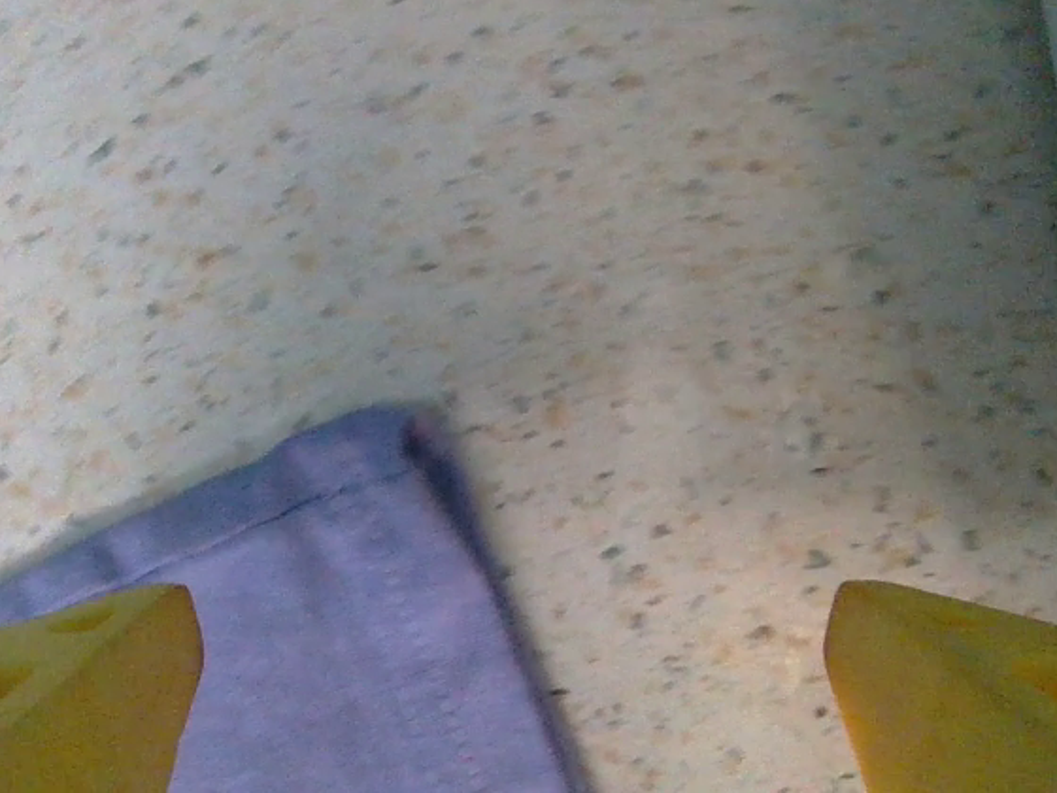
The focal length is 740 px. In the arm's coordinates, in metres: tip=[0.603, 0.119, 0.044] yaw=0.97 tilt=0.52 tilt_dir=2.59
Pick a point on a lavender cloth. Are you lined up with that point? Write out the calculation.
Lavender cloth: pixel (370, 669)
Going straight down, the gripper lands at: (516, 574)
Offset right in the image ≈ -0.024 m
Offset up in the image ≈ -0.015 m
Image right, in the arm's axes = (cos(yaw), sin(yaw)) = (cos(0.97), sin(0.97)) = (0.565, 0.825)
Image up, in the arm's axes = (-sin(yaw), cos(yaw)) = (-0.825, 0.565)
Move = offset right × image right + offset up × image up = -0.024 × (0.565, 0.825) + (-0.015) × (-0.825, 0.565) = (-0.001, -0.028) m
Target = tip + move = (0.603, 0.119) + (-0.001, -0.028) = (0.602, 0.091) m
Length of the move = √((-0.001)² + (-0.028)²) = 0.028 m
Lined up (within 0.02 m)? 0.028 ≥ 0.02, so no
